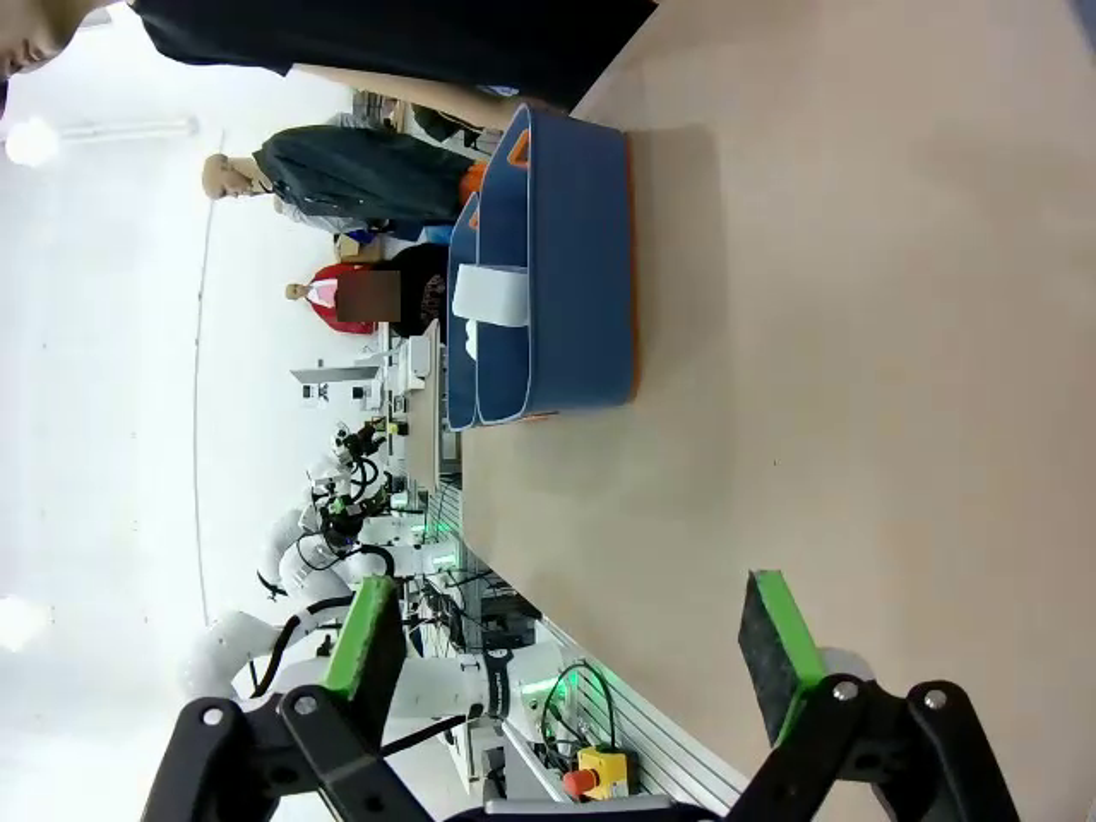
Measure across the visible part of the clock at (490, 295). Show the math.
Real span ≈ 5.0 cm
Edges: (489, 322), (493, 269)
Span in pixels = √((493 − 489)² + (322 − 269)²) = 53 px
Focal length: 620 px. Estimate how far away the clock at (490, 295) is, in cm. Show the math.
Distance from the camera = focal length × real span ÷ span in pixels = 620 × 5.0 ÷ 53 = 58.5 cm
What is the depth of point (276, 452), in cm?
514.5
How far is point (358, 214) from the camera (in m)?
2.106
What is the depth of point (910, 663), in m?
0.237
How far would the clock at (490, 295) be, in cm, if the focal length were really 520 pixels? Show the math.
Distance from the camera = focal length × real span ÷ span in pixels = 520 × 5.0 ÷ 53 = 49.1 cm
